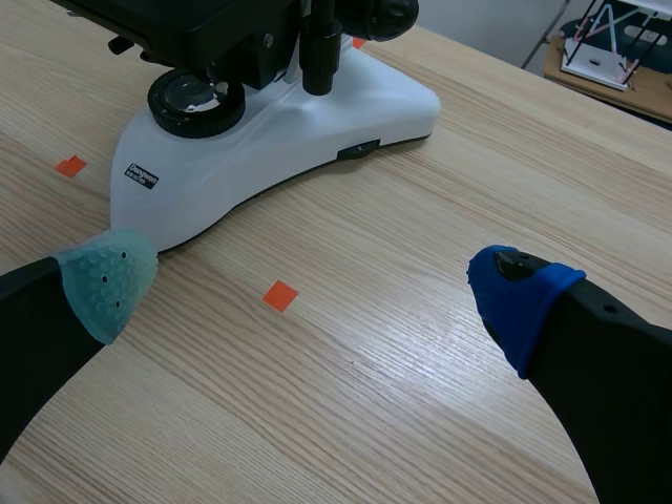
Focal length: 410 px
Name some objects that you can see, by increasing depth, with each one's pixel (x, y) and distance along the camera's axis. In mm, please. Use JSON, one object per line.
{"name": "white and black microscope", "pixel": [257, 96], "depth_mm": 301}
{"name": "orange tape square", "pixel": [280, 295], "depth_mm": 303}
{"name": "orange tape square", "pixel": [69, 168], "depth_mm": 341}
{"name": "white metal stand", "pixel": [612, 69], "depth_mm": 982}

